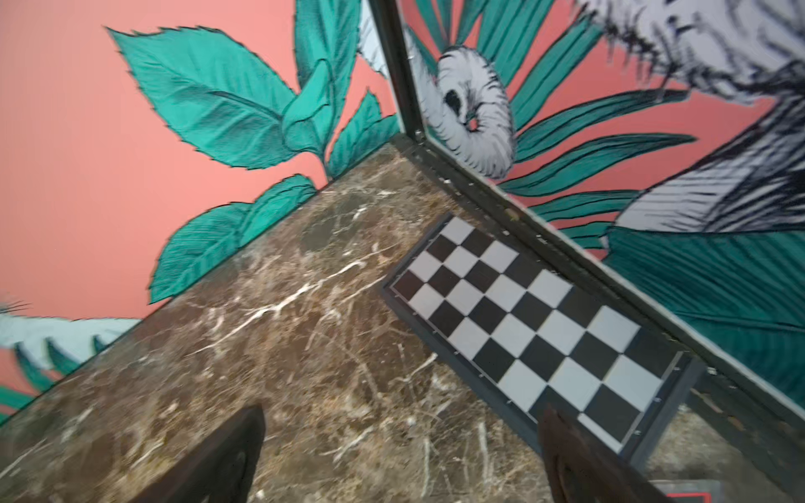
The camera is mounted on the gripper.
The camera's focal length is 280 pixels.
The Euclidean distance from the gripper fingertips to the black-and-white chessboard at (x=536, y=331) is 19.7 centimeters.
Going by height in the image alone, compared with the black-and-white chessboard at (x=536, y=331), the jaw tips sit lower.
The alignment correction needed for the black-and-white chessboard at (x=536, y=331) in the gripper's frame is 12.0 centimeters to the right and 7.7 centimeters down.
